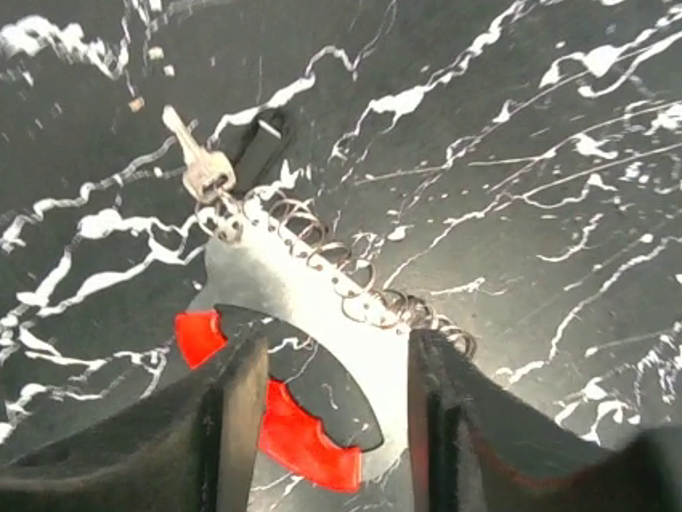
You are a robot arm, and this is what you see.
Operator: Quick one: depth of the spot at pixel [15, 313]? Report lengths in inches. Answer in JSON.
Robot: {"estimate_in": 12.2}
Operator: Estimate how far the spot at pixel [596, 111] lies from the spot at pixel [610, 384] in the physical scene. Report lengths in inches. Answer in JSON.
Robot: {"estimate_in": 5.5}
Operator: Estimate the distance that separates the spot at pixel [531, 188] and the spot at pixel [548, 349]. Report lengths in inches. Answer in JSON.
Robot: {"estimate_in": 3.2}
Operator: In three-dimensional space, how far apart are the spot at pixel [15, 313] and the spot at pixel [469, 24]? Report lengths in inches. Answer in JSON.
Robot: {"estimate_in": 10.7}
Operator: Can you tell if the spot at pixel [596, 111] is more than 22 inches away from the camera? Answer in JSON.
Robot: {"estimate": false}
Operator: Camera distance of the spot at pixel [548, 349]? Report lengths in inches. Answer in JSON.
Robot: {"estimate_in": 12.1}
Operator: Guess how far the spot at pixel [531, 188] is from the lens. Report lengths in inches. Answer in JSON.
Robot: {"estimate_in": 12.5}
